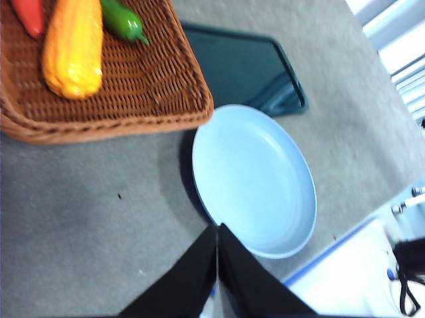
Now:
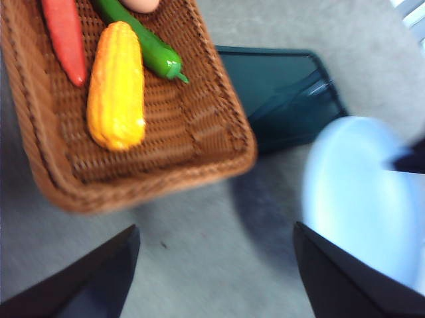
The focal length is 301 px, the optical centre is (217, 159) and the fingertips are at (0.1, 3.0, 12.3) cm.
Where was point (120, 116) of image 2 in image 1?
[76, 61]
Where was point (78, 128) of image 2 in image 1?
[33, 77]
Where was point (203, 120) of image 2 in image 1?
[164, 82]
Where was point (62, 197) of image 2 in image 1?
[14, 125]
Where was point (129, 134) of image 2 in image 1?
[85, 79]
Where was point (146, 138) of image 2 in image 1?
[104, 93]
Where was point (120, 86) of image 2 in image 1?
[78, 34]
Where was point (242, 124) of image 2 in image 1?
[201, 84]
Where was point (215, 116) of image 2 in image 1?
[176, 77]
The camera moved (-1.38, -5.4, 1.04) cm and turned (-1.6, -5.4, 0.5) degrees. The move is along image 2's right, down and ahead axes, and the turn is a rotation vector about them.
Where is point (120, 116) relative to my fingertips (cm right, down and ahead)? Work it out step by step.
Same point in image 1: (76, 61)
Lens distortion: small
Without the rotation = (76, 61) rotated by (1.6, 5.4, -0.5) degrees = (107, 57)
Parallax in y = 57 − 116 = -59 px
Pixels from centre = 57 − 159 = -102 px
Depth = (focal length × move down − pixels from centre × move ahead) ÷ parallax = (301 × (-5.4) − (-102) × 1.04) ÷ (-59) = (-1625.4 − (-106.08)) ÷ (-59) = -1519.32 ÷ (-59) = 25.8 cm
Right of the camera = (x − centre x) × depth ÷ focal length = (120 − 217) × 25.8 ÷ 301 = -8.3 cm
Down from the camera = (y − centre y) × depth ÷ focal length = (116 − 159) × 25.8 ÷ 301 = -3.7 cm
From the fingertips = (right, down, depth) − fingertips = (-8.3, -3.7, 25.8) − (0.1, 3.0, 12.3) = (-8.4, -6.7, 13.5) cm
Would the fingertips close on that exact spot? no
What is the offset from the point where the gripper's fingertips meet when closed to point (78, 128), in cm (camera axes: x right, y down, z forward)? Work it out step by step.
Same point in image 1: (33, 77)
Lens distortion: small
Without the rotation = (33, 77) rotated by (1.6, 5.4, -0.5) degrees = (68, 74)
Parallax in y = 74 − 128 = -54 px
Pixels from centre = 74 − 159 = -85 px
Depth = (focal length × move down − pixels from centre × move ahead) ÷ parallax = (301 × (-5.4) − (-85) × 1.04) ÷ (-54) = (-1625.4 − (-88.4)) ÷ (-54) = -1537 ÷ (-54) = 28.5 cm
Right of the camera = (x − centre x) × depth ÷ focal length = (78 − 217) × 28.5 ÷ 301 = -13.2 cm
Down from the camera = (y − centre y) × depth ÷ focal length = (128 − 159) × 28.5 ÷ 301 = -2.9 cm
From the fingertips = (right, down, depth) − fingertips = (-13.2, -2.9, 28.5) − (0.1, 3.0, 12.3) = (-13.3, -5.9, 16.2) cm
Would the fingertips close on that exact spot? no
